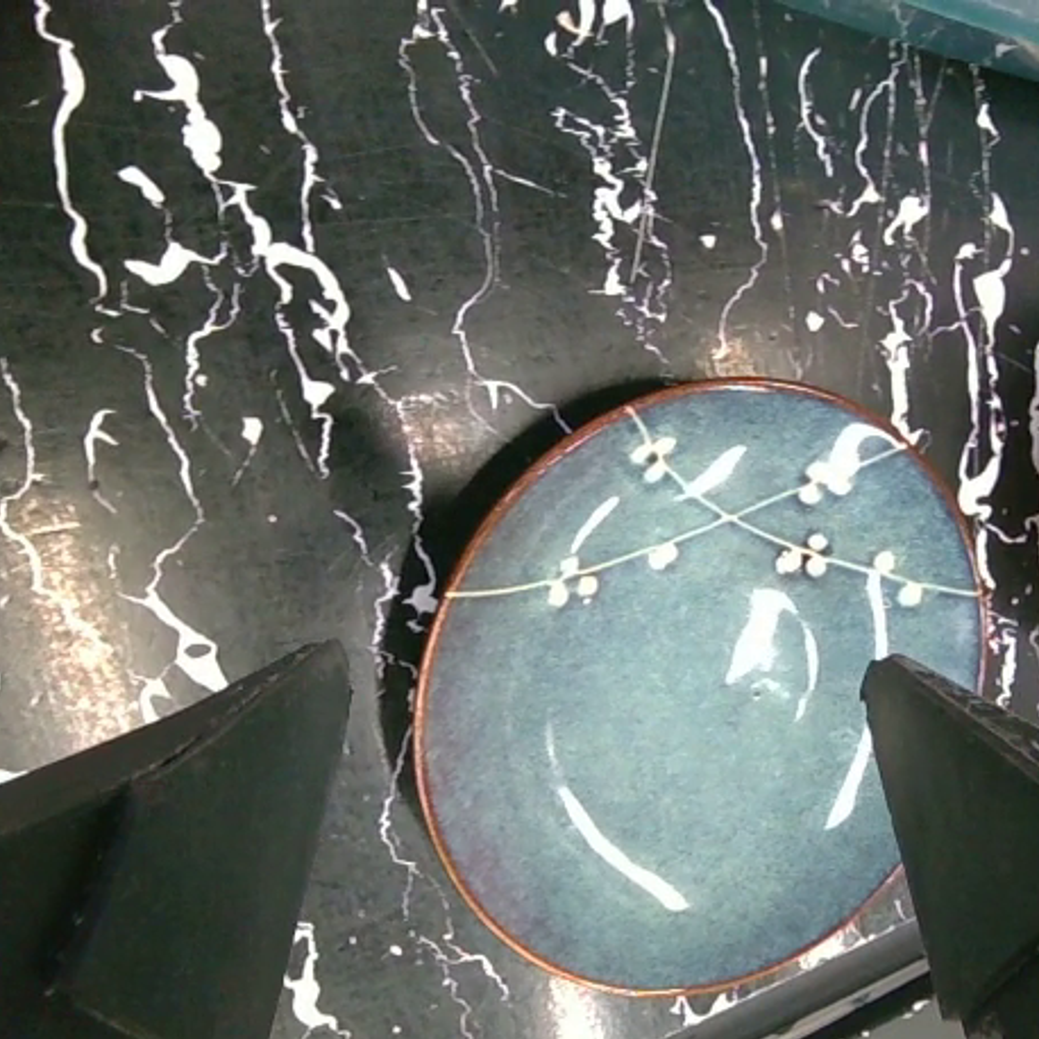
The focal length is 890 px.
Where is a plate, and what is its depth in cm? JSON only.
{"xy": [652, 788], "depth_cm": 30.8}
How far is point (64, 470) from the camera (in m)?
0.234
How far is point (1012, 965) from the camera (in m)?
0.095
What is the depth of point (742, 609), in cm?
31.0
